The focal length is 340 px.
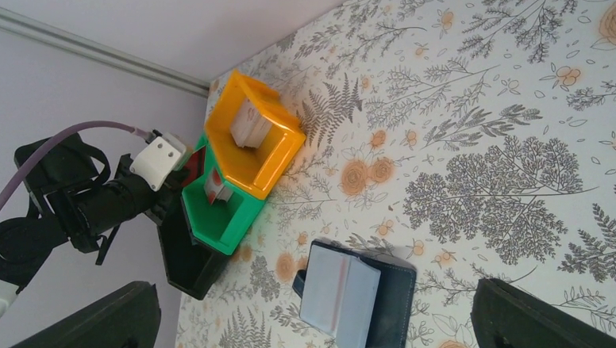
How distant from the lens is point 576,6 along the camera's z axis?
0.272 metres

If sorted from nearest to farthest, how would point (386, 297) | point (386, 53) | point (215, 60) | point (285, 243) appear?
point (386, 297) → point (386, 53) → point (285, 243) → point (215, 60)

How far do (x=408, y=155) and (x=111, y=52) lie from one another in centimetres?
64.6

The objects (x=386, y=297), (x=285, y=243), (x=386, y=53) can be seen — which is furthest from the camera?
(x=285, y=243)

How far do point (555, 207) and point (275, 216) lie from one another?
0.363 m

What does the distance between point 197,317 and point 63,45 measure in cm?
58.0

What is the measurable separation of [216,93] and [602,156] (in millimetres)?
703

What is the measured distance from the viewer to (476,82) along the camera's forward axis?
0.324 metres

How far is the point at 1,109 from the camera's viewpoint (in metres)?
0.594

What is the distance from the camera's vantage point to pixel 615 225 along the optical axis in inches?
9.11

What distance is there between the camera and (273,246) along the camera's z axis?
51.9 cm

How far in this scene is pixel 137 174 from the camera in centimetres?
47.9

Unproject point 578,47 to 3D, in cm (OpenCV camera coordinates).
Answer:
(21.5, -10.0, 26.6)

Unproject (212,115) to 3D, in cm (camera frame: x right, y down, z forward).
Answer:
(-16.2, -9.9, 58.0)

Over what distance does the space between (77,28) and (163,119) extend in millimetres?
228

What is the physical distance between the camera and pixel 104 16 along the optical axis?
1.917 feet

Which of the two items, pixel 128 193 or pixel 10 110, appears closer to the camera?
pixel 128 193

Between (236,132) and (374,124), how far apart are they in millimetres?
264

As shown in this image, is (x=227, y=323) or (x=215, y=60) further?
(x=215, y=60)

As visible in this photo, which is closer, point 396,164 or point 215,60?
point 396,164

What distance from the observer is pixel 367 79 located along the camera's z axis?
0.433 metres

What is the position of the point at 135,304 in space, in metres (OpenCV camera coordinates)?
(-0.043, 0.033, 0.085)

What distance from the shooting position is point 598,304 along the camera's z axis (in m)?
0.231
